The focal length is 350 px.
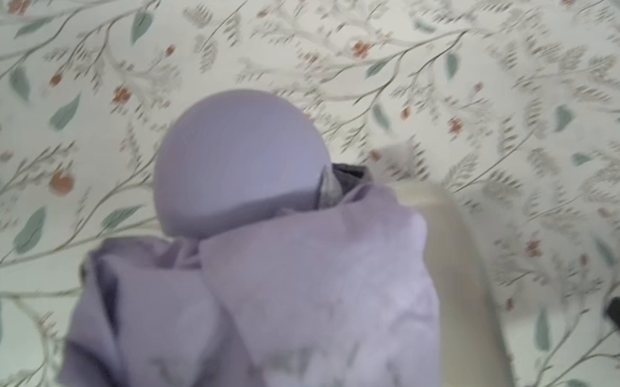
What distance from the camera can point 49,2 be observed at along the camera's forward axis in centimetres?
25.4

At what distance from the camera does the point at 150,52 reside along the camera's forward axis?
0.261m

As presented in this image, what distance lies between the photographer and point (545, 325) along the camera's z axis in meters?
0.274

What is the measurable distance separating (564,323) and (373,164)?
178 mm

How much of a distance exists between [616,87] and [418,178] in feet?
0.788

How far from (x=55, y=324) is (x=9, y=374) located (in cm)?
3.3

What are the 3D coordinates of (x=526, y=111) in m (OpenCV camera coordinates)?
(0.190, -0.068, 0.319)

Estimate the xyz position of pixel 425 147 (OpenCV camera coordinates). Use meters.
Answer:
(0.092, -0.035, 0.289)

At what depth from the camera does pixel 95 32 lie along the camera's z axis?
256 millimetres

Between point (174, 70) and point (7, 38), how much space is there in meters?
0.123

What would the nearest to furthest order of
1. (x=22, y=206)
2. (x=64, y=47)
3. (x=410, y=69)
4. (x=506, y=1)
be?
(x=22, y=206), (x=64, y=47), (x=410, y=69), (x=506, y=1)

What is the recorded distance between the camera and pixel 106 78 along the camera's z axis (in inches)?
9.82

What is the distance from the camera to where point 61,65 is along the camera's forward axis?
0.803ft

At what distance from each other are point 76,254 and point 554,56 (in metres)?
0.434

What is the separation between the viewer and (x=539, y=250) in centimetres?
28.8

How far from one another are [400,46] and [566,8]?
20.2 cm

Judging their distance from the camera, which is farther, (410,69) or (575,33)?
(575,33)

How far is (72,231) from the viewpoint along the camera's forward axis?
22.2 centimetres

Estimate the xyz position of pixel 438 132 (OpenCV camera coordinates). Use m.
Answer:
(0.104, -0.048, 0.295)

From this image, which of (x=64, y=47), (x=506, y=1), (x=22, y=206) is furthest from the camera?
(x=506, y=1)

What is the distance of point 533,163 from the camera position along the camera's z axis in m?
0.307

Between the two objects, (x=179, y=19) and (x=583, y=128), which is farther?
(x=583, y=128)

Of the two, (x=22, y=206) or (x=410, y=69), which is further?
(x=410, y=69)
